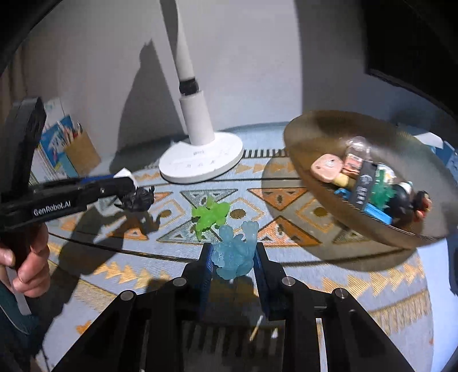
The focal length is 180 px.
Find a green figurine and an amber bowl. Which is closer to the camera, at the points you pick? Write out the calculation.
Green figurine: pixel (210, 215), depth: about 19.4 cm
Amber bowl: pixel (315, 134), depth: about 24.1 cm
Comparison: 19.4 < 24.1
Answer: green figurine
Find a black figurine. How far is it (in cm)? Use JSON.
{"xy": [140, 199], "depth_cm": 15.8}
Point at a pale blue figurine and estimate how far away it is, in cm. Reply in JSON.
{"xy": [234, 254], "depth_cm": 11.5}
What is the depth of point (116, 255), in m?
0.187
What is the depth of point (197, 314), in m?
0.065
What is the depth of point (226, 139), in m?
0.317
